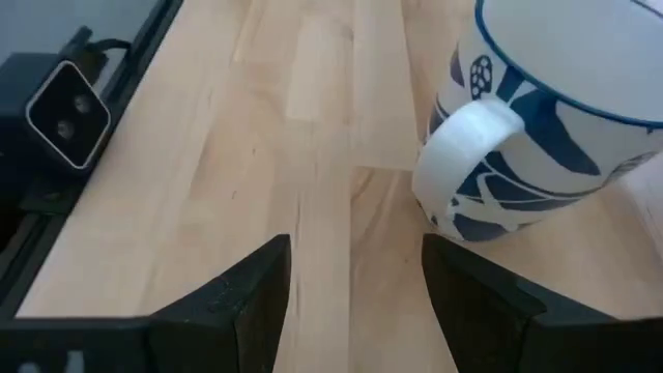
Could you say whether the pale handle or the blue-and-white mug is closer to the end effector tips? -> The pale handle is nearest.
